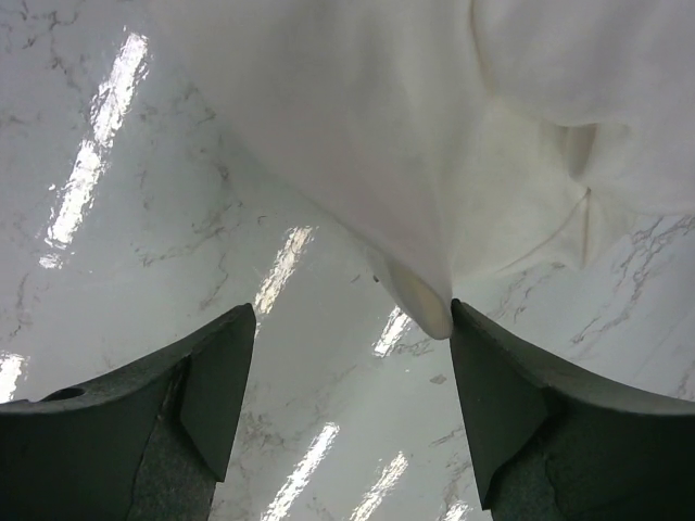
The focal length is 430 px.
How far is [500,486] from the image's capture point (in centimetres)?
9.8

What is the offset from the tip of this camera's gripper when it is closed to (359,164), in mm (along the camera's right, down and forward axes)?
(4, -60, 33)

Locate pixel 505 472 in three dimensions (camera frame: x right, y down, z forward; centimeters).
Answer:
(3.4, 4.7, 9.5)

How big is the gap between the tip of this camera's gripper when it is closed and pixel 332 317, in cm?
6.8

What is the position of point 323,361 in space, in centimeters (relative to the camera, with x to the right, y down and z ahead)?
(-1.6, 5.3, 22.5)

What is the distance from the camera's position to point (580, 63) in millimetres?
157

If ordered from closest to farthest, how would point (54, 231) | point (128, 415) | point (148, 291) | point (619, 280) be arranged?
point (128, 415), point (54, 231), point (148, 291), point (619, 280)

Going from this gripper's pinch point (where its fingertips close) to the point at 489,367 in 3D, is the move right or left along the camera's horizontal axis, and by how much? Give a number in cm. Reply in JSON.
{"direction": "right", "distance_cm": 3.5}

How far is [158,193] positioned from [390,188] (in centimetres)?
9.6

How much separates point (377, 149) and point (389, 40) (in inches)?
1.68

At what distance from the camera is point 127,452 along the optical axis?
0.067 meters

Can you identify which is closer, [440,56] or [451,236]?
[440,56]

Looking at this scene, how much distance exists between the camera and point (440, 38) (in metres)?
0.176

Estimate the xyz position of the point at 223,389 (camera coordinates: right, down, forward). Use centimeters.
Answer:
(-3.5, 3.4, 11.4)

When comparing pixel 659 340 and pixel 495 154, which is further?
pixel 659 340

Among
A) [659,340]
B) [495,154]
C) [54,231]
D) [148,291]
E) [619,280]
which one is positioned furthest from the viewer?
[659,340]

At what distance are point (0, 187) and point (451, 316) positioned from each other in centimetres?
16.8

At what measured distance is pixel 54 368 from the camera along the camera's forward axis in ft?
0.600

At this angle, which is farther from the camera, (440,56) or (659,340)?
(659,340)

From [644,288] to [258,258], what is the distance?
25.4 centimetres

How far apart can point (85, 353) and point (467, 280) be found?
18.8cm

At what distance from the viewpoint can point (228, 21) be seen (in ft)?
0.495

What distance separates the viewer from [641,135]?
0.167 m

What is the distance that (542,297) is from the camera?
0.256 meters

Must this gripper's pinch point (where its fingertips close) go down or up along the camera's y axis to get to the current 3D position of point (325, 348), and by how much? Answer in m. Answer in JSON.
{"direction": "down", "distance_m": 0.027}

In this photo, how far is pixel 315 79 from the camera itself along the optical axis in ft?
0.547
